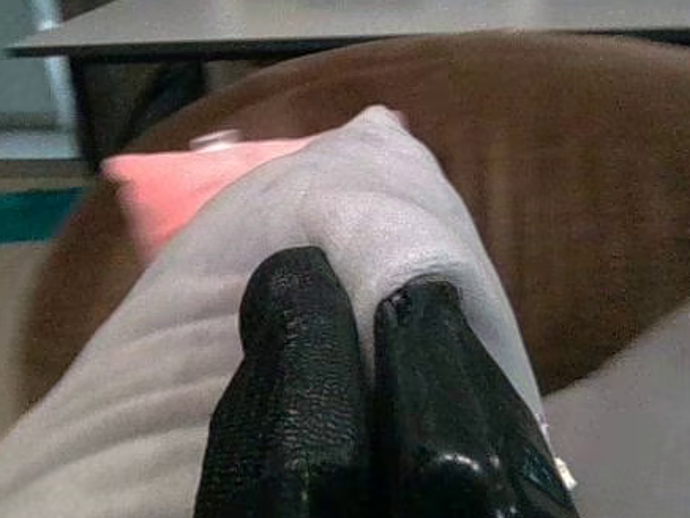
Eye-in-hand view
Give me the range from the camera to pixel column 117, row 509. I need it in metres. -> 0.093 m
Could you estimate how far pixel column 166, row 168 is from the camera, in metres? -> 0.516 m
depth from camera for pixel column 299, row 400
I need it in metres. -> 0.063 m
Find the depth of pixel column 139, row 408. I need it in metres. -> 0.112 m
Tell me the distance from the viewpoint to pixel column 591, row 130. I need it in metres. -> 0.668 m
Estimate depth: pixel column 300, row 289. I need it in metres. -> 0.076 m
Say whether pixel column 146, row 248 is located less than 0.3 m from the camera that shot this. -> Nope
